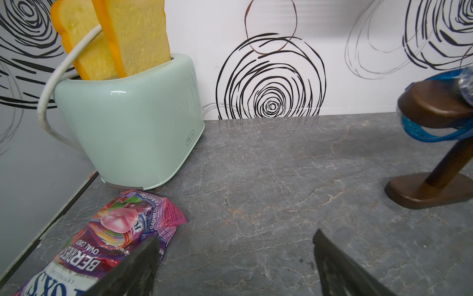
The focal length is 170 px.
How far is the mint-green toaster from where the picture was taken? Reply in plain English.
From the lens, the mint-green toaster is about 8.2 inches away.

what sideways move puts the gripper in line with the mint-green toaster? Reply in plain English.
The TCP must translate sideways to align with the mint-green toaster, by 4.9 inches to the left.

